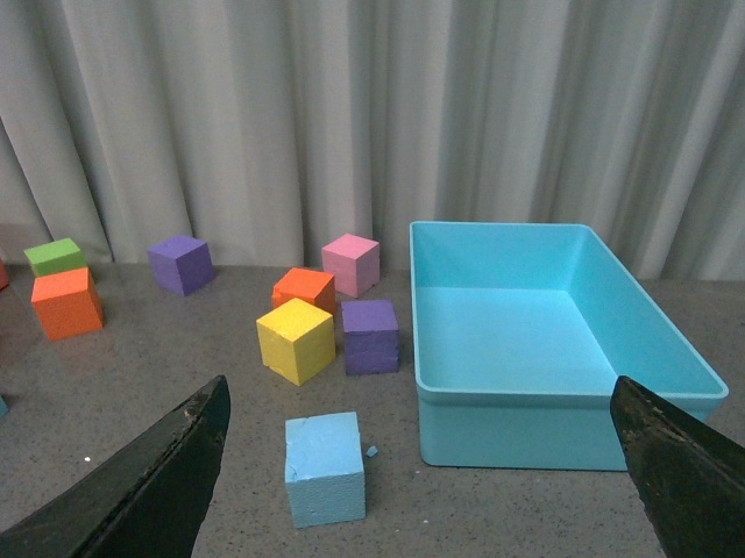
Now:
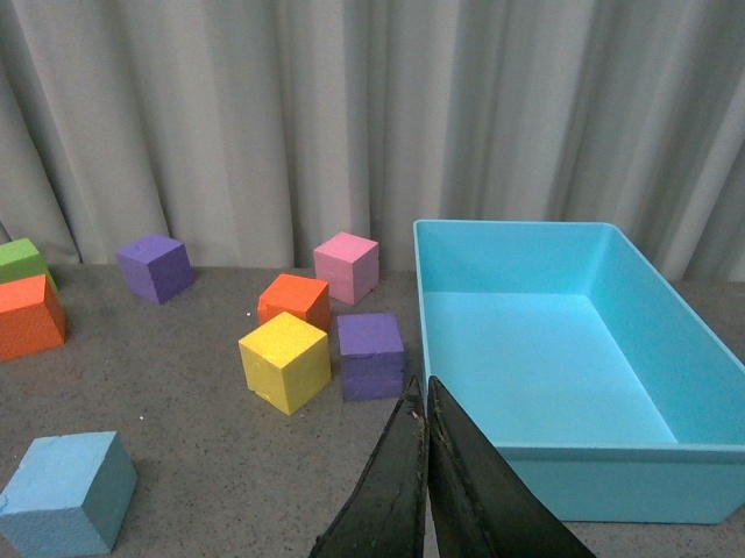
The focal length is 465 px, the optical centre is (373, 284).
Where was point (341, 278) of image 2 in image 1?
[346, 273]
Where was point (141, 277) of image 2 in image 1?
[169, 271]
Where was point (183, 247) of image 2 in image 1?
[206, 245]
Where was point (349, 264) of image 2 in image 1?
[353, 260]
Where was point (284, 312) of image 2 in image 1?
[295, 298]
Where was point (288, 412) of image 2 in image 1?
[297, 383]
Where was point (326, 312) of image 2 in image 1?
[332, 300]
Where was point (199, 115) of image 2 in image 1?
[222, 130]
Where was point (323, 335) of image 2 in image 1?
[329, 316]
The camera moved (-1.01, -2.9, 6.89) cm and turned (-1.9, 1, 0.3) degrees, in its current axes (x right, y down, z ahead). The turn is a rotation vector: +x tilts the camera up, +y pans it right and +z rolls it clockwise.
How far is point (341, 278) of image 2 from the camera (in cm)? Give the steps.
In image 1: (346, 273)
Lens distortion: small
With the camera's turn undone = (346, 273) rotated by (1.9, -1, -0.3) degrees = (338, 258)
Parallax in y = 258 − 278 = -20 px
Pixels from centre = 258 − 284 = -26 px
Depth = (focal length × move down − pixels from centre × move ahead) / parallax = (465 × (-2.9) − (-26) × 6.89) / (-20) = (-1348.5 − (-179.14)) / (-20) = -1169.36 / (-20) = 58.5 cm
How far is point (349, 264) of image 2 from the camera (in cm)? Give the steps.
In image 1: (353, 260)
Lens distortion: small
With the camera's turn undone = (353, 260) rotated by (1.9, -1, -0.3) degrees = (345, 245)
Parallax in y = 245 − 264 = -19 px
Pixels from centre = 245 − 284 = -39 px
Depth = (focal length × move down − pixels from centre × move ahead) / parallax = (465 × (-2.9) − (-39) × 6.89) / (-19) = (-1348.5 − (-268.71)) / (-19) = -1079.79 / (-19) = 56.8 cm
